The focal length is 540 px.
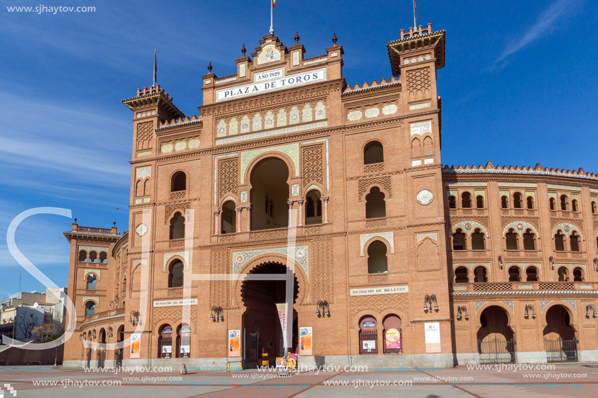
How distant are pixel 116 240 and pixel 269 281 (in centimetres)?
2929

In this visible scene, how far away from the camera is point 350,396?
15852mm

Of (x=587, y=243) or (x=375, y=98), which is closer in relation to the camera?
(x=375, y=98)

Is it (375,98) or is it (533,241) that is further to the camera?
(533,241)

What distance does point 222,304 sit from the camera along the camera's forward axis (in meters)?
35.5

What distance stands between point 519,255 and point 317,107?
18886mm

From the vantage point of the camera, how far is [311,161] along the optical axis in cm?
3606

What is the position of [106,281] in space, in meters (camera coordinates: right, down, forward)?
(-21.91, 9.43, 61.28)

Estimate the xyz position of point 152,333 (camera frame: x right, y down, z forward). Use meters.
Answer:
(-10.08, 9.27, 37.12)

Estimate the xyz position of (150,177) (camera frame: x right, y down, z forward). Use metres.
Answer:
(-11.11, -1.61, 40.38)

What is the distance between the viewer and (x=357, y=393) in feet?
55.1

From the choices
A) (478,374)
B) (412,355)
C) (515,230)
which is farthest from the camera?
(515,230)

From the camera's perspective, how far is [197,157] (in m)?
39.4

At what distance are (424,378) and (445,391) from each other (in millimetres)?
6564

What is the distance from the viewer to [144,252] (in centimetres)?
3881

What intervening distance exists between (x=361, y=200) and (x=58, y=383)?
19.7 meters

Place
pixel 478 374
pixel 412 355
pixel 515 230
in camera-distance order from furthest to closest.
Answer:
pixel 515 230 > pixel 412 355 > pixel 478 374

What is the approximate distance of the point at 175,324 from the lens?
36.6 metres

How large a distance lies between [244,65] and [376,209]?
14.3 meters

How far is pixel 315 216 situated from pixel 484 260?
43.1ft

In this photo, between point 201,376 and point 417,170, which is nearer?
point 201,376

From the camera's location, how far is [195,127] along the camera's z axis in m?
40.0

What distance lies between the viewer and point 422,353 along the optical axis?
3052cm
